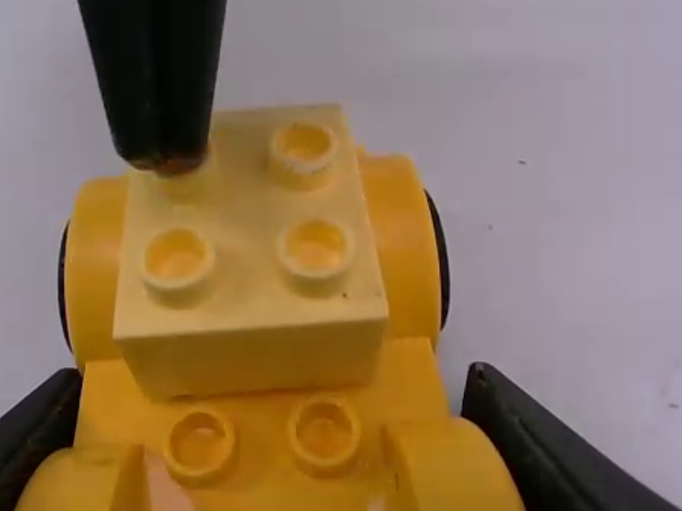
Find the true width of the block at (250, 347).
The block at (250, 347) is roughly 3.3 cm across.
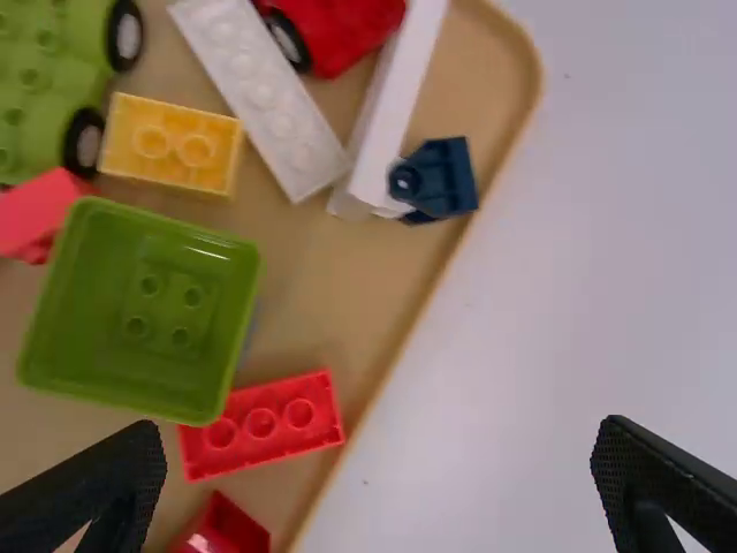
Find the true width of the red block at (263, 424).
The red block at (263, 424) is roughly 3.1 cm across.
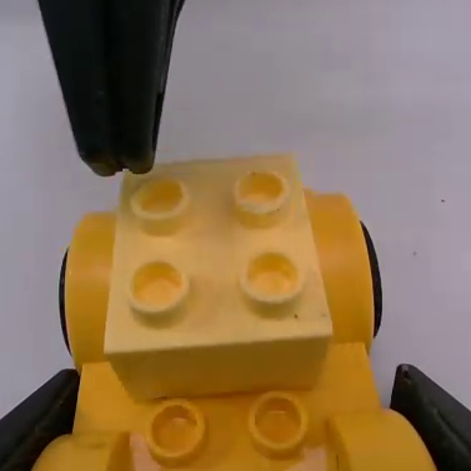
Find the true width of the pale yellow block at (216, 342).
The pale yellow block at (216, 342) is roughly 3.3 cm across.
